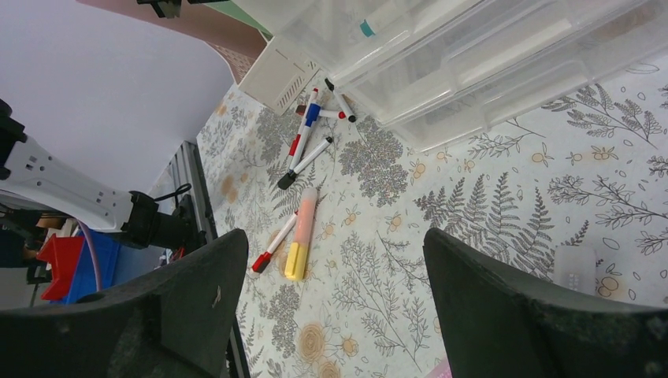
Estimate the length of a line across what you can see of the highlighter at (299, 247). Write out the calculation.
True size ≈ 11.9 cm
Opposite edges: (292, 280), (313, 188)
Apparent size = √((313 − 292)² + (280 − 188)²) = 94 px
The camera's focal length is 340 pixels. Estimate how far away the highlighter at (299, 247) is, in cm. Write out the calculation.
Distance from the camera = focal length × true size ÷ apparent size = 340 × 11.9 ÷ 94 = 43.0 cm
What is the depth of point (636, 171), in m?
0.23
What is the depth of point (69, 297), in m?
0.79
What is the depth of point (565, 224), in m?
0.25
